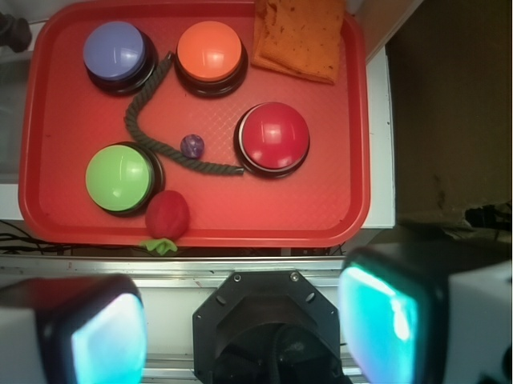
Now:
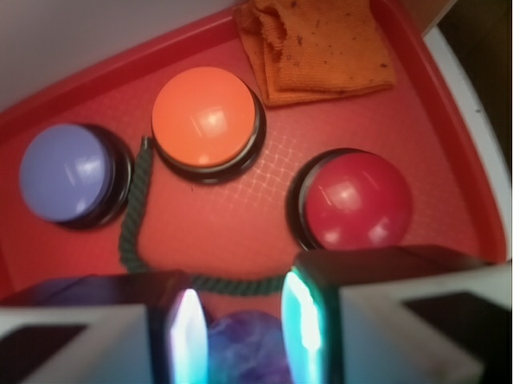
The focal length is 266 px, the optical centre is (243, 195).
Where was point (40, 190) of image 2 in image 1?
[96, 55]
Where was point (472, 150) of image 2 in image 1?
[365, 139]
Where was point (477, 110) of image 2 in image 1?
[388, 122]
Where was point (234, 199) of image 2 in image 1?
[208, 111]
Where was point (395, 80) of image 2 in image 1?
[335, 79]
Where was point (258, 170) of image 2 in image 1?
[230, 99]
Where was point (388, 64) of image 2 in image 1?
[334, 67]
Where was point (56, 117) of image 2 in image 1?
[118, 19]
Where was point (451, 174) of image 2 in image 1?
[348, 151]
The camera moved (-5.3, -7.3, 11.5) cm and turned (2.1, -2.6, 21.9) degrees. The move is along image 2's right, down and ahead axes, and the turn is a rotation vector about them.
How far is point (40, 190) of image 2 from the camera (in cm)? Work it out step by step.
Match in image 1: (96, 55)
Lens distortion: too large to triangulate
Depth ≈ 17.6 cm
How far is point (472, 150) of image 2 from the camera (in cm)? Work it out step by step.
Match in image 1: (365, 139)
Lens distortion: too large to triangulate
Depth ≈ 19.2 cm
